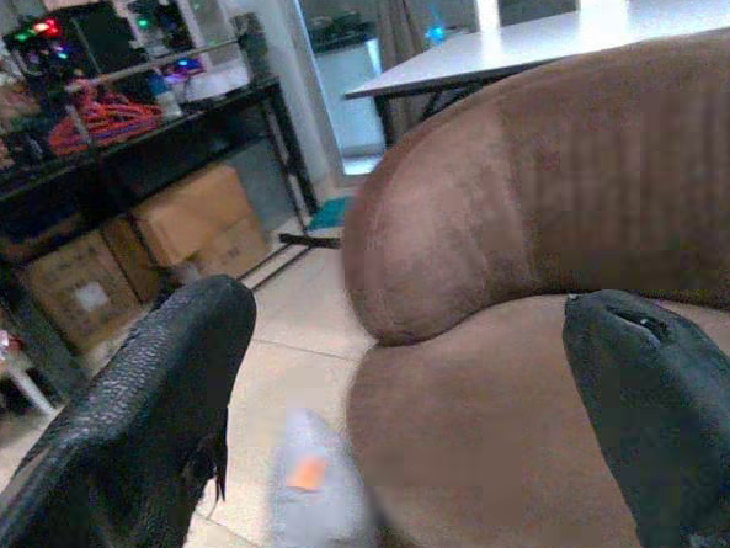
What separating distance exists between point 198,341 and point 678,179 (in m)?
0.800

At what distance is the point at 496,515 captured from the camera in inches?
21.33

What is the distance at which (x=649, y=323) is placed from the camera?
0.079m

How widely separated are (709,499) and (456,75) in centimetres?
104.9

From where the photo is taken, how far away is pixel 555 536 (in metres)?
0.505

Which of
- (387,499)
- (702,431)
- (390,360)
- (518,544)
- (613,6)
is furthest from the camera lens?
(613,6)

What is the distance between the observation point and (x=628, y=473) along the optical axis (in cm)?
8.1

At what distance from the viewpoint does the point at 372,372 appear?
0.819 meters

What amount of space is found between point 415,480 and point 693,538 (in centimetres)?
58.9

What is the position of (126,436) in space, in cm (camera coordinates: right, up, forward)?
(-2.9, -2.0, 6.1)

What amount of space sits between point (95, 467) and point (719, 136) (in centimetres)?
82.4

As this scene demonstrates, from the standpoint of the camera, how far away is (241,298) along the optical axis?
0.318 feet

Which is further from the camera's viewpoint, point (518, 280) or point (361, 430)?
point (518, 280)

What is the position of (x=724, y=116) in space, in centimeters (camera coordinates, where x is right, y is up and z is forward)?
(48.3, 21.2, 66.6)

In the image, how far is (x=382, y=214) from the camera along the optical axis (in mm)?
798

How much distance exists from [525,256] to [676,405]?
0.822 meters

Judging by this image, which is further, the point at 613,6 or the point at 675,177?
the point at 613,6

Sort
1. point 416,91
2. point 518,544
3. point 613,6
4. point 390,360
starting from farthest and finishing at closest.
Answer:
1. point 613,6
2. point 416,91
3. point 390,360
4. point 518,544

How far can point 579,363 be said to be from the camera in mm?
97

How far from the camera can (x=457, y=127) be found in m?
0.843

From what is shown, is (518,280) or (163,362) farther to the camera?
(518,280)

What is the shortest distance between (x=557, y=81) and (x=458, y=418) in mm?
555

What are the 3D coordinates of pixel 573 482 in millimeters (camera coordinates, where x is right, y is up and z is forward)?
(222, -223, 535)
